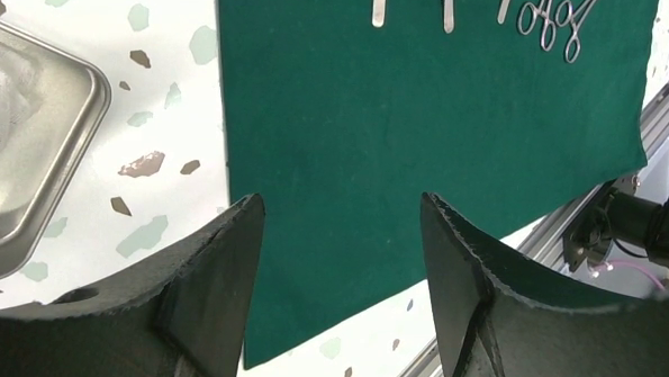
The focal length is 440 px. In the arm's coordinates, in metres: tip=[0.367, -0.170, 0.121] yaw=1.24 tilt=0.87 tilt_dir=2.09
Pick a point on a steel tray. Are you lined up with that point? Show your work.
Steel tray: at (56, 156)
Where the gripper would land if lowered straight down: (221, 134)
Offset right in the picture ≈ -0.073 m
Offset up in the picture ≈ 0.001 m
Picture right, in the arm's axes = (cos(yaw), sin(yaw)) = (cos(1.24), sin(1.24)) = (0.325, 0.946)
Picture up, in the arm's axes = (-sin(yaw), cos(yaw)) = (-0.946, 0.325)
Move = offset right × picture right + offset up × picture up = -0.073 × (0.325, 0.946) + 0.001 × (-0.946, 0.325) = (-0.025, -0.069) m
Goal = tip + move = (0.367, -0.170) + (-0.025, -0.069) = (0.342, -0.239) m
Length of the move = √((-0.025)² + (-0.069)²) = 0.073 m
Lined up (within 0.02 m)? 0.073 ≥ 0.02, so no
